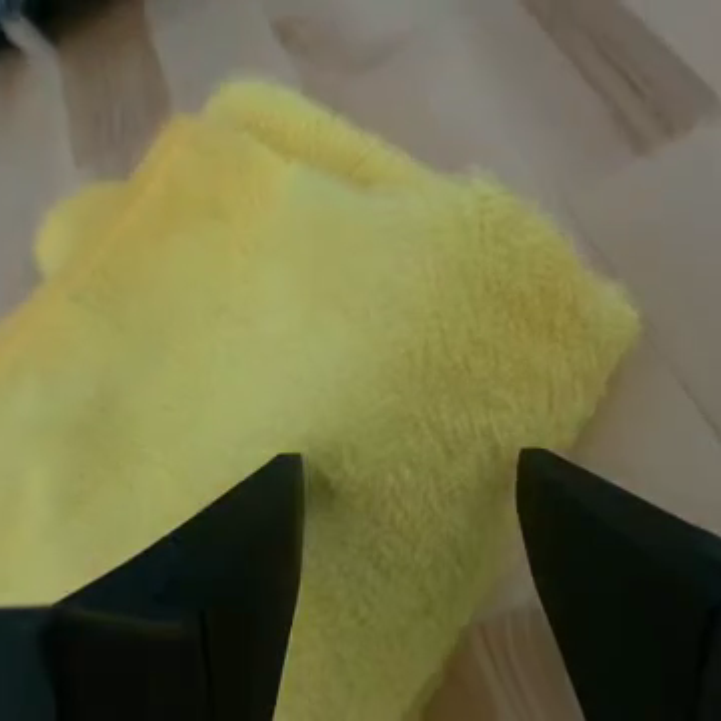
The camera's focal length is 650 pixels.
Input: Shift needed to aim at the yellow cloth @ (311, 299), excluding any forward motion? No need to be exact.
Output: 2 cm left, then 2 cm up
Input: After going 7 cm forward, am I still short of the yellow cloth @ (311, 299)?
(A) No
(B) Yes
Output: A
